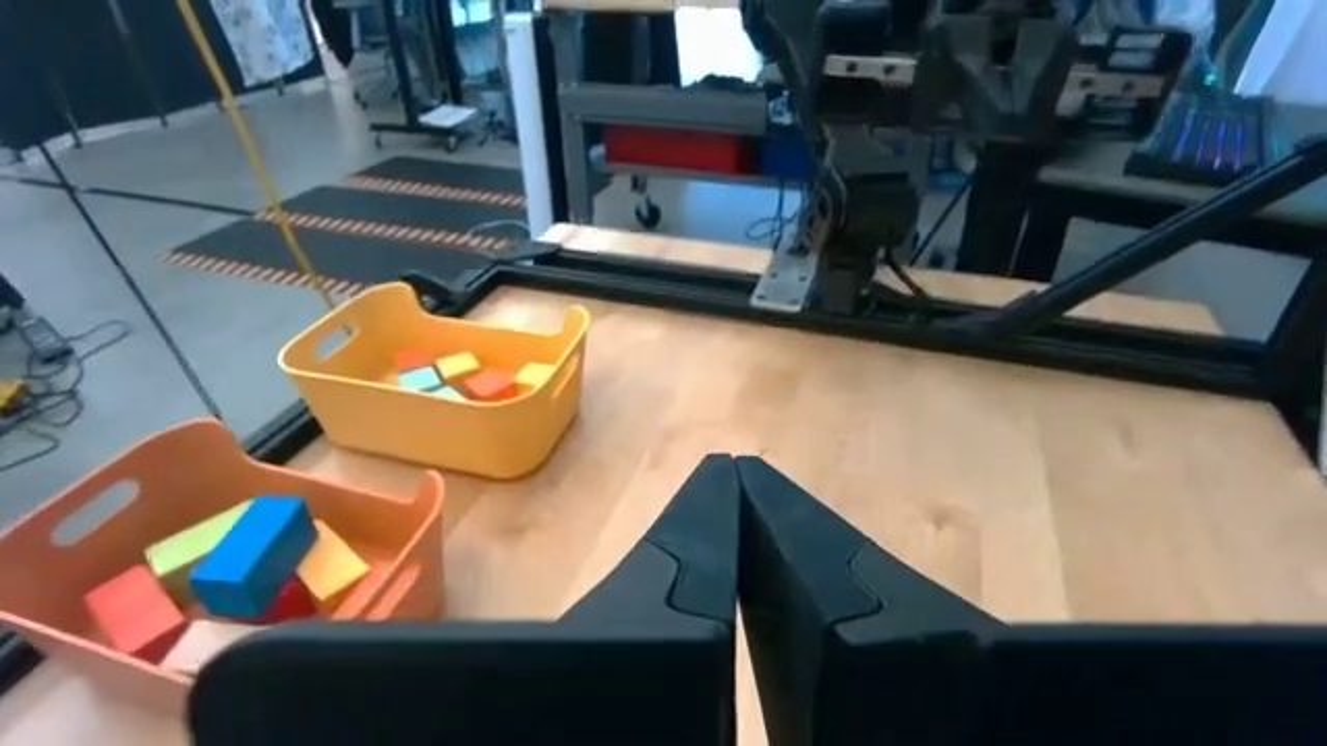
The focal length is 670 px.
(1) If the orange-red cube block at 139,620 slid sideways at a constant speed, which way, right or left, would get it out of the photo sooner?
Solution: Left.
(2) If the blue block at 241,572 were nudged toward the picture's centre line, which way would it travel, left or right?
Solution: Right.
